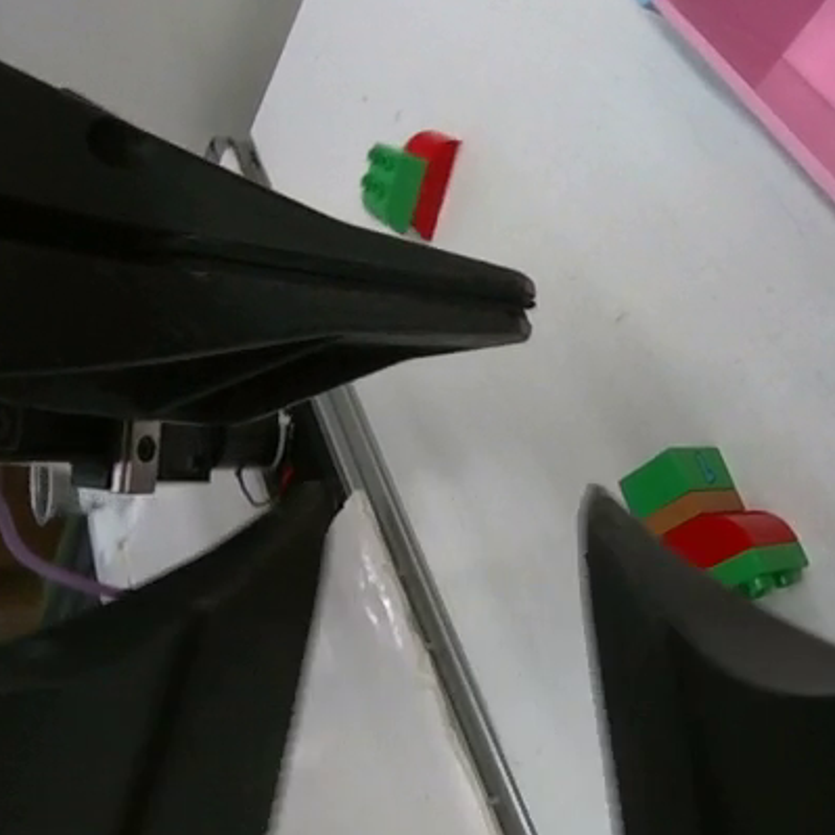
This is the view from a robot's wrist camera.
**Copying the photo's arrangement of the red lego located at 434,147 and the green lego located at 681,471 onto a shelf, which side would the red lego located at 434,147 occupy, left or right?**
left

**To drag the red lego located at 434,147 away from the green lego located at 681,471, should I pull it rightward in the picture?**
no

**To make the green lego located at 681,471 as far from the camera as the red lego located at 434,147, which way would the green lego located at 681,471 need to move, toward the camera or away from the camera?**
away from the camera

